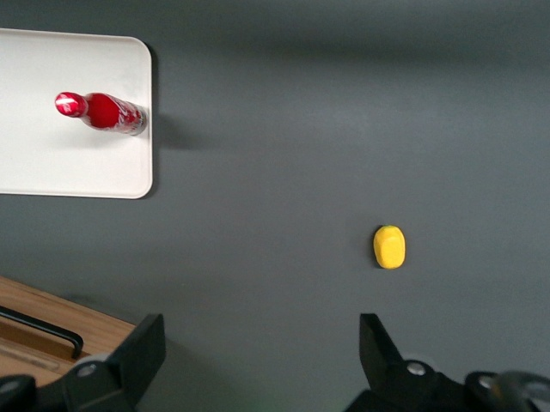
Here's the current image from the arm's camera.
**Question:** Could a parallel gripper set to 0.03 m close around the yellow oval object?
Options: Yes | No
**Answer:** No

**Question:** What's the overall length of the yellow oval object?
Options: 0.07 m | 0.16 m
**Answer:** 0.07 m

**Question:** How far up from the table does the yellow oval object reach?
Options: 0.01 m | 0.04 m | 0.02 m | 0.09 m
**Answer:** 0.04 m

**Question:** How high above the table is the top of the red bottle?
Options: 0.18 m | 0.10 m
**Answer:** 0.18 m

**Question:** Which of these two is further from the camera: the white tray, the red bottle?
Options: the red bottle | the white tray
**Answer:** the white tray

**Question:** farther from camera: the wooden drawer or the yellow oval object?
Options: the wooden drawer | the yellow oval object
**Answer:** the yellow oval object

